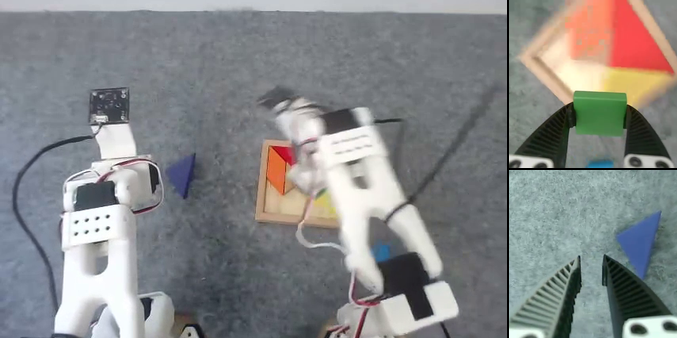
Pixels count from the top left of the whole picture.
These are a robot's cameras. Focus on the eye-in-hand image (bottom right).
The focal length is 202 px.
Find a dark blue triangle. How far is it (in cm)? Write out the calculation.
Location: (640, 241)
Edges: (616, 236), (653, 246)
Apparent size = sqrt((653 - 616)^2 + (246 - 236)^2) = 38 px
Actual size: about 3.4 cm
Distance from the camera = focal length * actual size / apparent size = 202 * 3.4 / 38 = 18.1 cm
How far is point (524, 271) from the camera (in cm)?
19.5
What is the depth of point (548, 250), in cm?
19.6
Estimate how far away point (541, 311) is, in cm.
8.4
